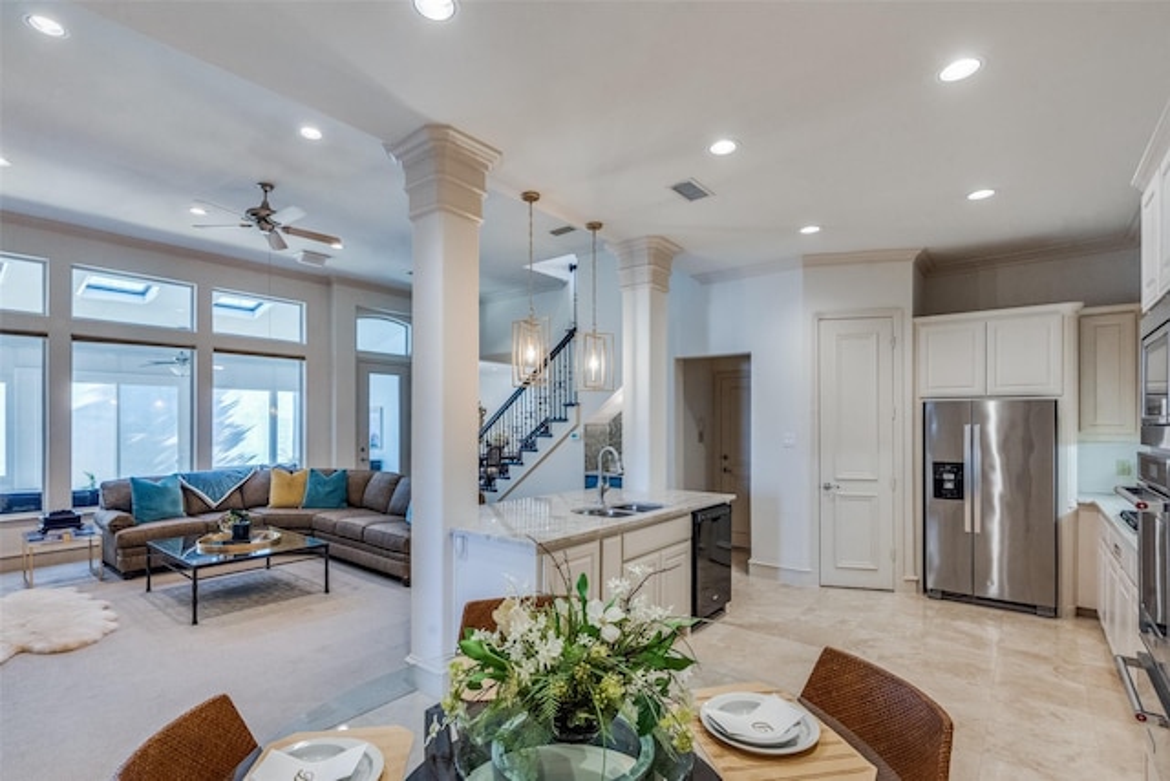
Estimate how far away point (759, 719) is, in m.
1.338
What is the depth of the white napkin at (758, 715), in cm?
136.9
